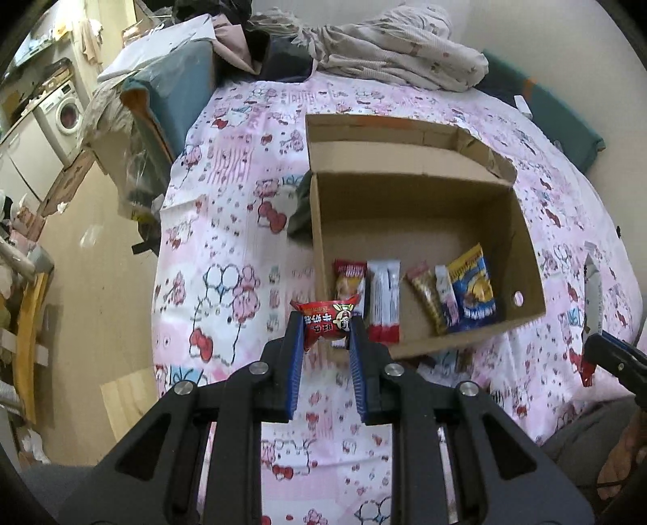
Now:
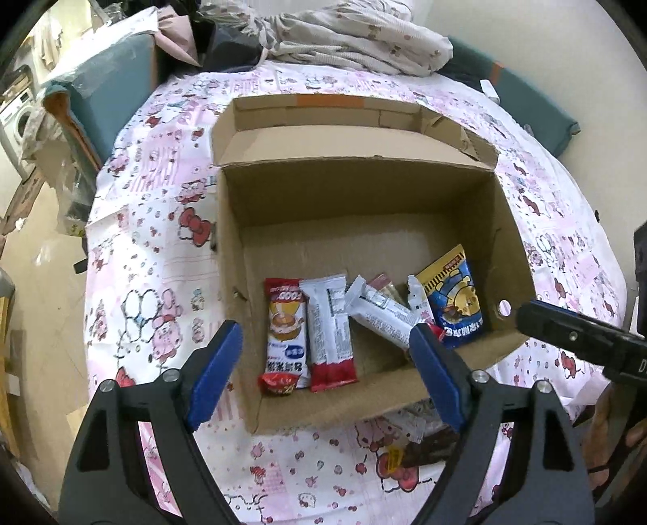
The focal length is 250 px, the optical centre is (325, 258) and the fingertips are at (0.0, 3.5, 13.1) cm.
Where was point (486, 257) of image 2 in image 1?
[503, 257]
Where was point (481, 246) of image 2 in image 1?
[499, 248]
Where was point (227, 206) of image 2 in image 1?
[317, 202]
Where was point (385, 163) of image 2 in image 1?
[429, 179]
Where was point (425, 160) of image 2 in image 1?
[459, 177]
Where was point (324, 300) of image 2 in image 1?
[385, 277]
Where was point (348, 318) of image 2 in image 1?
[399, 293]
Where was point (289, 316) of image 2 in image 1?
[353, 288]
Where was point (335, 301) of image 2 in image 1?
[392, 279]
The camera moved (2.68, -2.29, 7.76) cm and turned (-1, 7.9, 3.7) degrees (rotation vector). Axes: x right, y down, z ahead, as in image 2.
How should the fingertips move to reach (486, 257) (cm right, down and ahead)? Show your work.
Same point in image 1: (503, 257)
Lens distortion: too large to triangulate
Depth by eye ≈ 25.6 cm
Right of the camera ≈ 19.5 cm
Down from the camera ≈ -0.2 cm
From the fingertips = (right, down, depth) - fingertips = (19.5, -0.2, 25.6) - (0.0, 3.5, 13.1) = (19.5, -3.7, 12.5) cm
Is that point where the fingertips would close? no
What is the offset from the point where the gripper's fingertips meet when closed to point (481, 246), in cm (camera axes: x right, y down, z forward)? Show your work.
Same point in image 1: (499, 248)
Lens distortion: too large to triangulate
Depth by eye ≈ 26.3 cm
Right of the camera ≈ 19.1 cm
Down from the camera ≈ -1.6 cm
From the fingertips = (right, down, depth) - fingertips = (19.1, -1.6, 26.3) - (0.0, 3.5, 13.1) = (19.1, -5.1, 13.2) cm
Is that point where the fingertips would close? no
